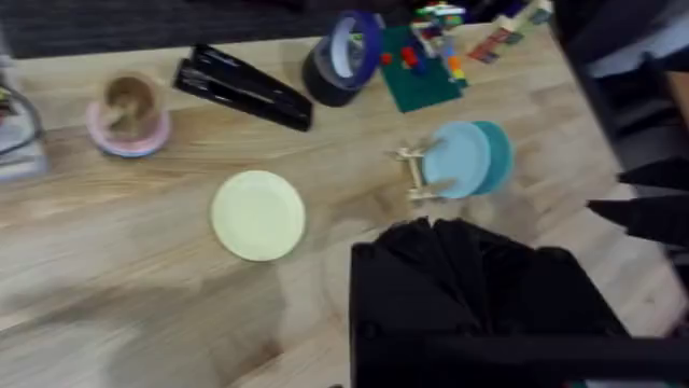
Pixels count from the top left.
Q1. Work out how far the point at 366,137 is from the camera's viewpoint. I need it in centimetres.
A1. 60.5 centimetres

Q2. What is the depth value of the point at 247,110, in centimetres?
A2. 52.3 centimetres

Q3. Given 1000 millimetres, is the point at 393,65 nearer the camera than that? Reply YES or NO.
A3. YES

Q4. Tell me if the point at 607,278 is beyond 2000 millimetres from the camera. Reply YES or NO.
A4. NO

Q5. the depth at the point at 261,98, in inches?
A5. 20.1 inches

